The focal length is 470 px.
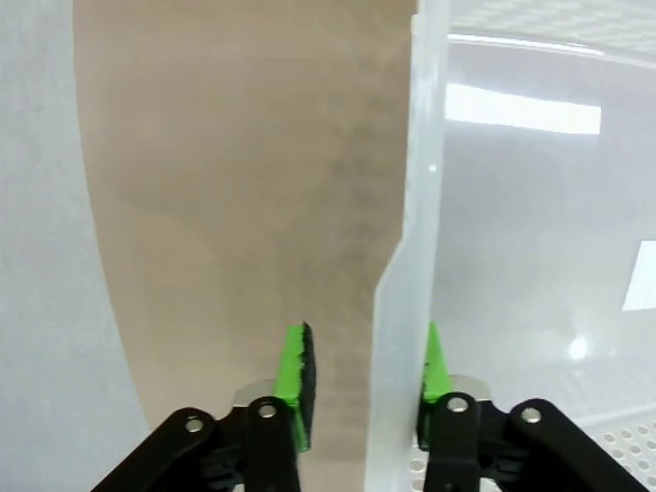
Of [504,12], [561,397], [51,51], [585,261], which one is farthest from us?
[561,397]

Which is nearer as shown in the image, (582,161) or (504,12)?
(504,12)

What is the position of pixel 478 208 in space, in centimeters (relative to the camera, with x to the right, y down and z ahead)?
(5.7, -1.4, 17.3)

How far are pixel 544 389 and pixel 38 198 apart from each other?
0.25 meters

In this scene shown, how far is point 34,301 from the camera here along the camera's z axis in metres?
0.21

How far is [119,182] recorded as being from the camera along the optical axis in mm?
172

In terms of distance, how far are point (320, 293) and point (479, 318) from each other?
0.224ft

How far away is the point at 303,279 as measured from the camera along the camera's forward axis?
18.7 cm

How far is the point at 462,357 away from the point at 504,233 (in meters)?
0.06

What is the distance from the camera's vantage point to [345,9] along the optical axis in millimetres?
146

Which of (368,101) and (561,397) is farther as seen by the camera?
(561,397)

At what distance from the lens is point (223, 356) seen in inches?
7.98

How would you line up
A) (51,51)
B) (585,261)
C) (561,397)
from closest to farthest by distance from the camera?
(51,51), (585,261), (561,397)

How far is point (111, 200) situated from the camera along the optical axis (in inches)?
6.90

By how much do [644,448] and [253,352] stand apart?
204mm

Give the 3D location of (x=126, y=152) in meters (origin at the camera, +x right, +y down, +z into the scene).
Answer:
(-0.077, -0.035, 0.167)

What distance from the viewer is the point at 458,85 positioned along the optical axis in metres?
0.15

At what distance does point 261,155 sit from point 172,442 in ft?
0.34

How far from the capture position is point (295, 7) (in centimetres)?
14.6

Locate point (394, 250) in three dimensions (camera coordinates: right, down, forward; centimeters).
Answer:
(2.5, 0.2, 18.0)

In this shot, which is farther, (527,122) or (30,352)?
(30,352)

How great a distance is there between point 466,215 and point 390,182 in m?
0.03

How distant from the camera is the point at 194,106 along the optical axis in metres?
0.16
